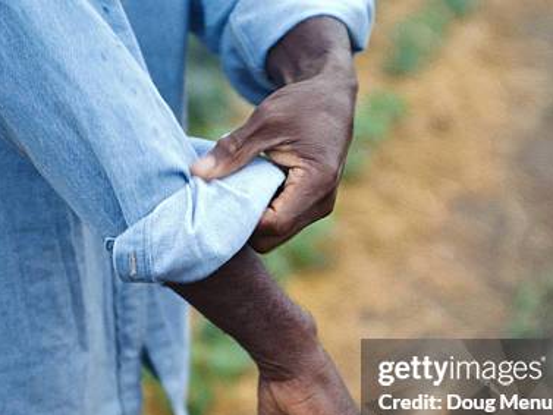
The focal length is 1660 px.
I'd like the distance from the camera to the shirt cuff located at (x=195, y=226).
Its depth is about 1329 millimeters.

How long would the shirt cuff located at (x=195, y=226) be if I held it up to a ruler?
Around 155 millimeters long.

